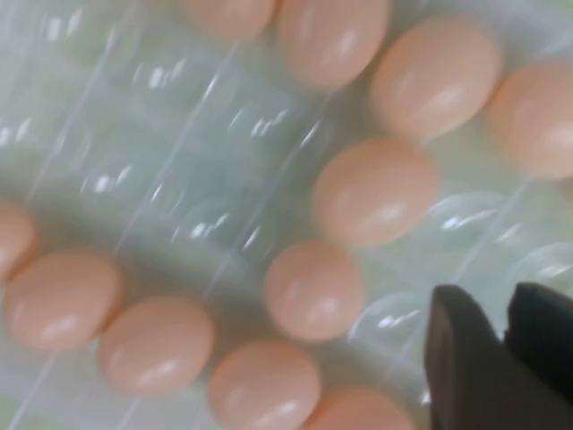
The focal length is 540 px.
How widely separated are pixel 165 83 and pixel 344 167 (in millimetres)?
96

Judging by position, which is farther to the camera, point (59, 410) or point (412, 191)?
point (59, 410)

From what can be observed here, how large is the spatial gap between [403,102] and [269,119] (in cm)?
6.8

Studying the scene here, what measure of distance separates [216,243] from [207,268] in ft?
0.044

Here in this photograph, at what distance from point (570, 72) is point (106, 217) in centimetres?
21.2

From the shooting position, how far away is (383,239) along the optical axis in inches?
8.76

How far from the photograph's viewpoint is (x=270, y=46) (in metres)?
0.247

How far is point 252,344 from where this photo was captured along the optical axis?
9.82 inches

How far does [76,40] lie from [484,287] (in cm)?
22.3

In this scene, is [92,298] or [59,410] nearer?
[92,298]

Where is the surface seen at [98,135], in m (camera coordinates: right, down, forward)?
(-0.086, -0.041, 0.260)

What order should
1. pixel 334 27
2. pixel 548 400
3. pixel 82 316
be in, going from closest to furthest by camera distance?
pixel 548 400, pixel 334 27, pixel 82 316

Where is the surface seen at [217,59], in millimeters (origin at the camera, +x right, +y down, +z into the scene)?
(-29, -75, 250)

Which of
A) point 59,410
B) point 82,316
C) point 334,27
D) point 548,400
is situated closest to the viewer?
point 548,400

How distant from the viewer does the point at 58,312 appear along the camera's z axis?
0.233m

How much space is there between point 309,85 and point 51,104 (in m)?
0.123

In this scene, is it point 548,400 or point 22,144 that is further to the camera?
point 22,144

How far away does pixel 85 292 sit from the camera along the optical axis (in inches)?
9.45

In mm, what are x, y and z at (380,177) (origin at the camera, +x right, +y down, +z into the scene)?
(40, -17, 215)

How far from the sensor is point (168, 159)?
10.18 inches

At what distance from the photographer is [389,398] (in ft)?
0.885

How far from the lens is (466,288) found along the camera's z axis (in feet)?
0.842

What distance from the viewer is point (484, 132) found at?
0.244 m
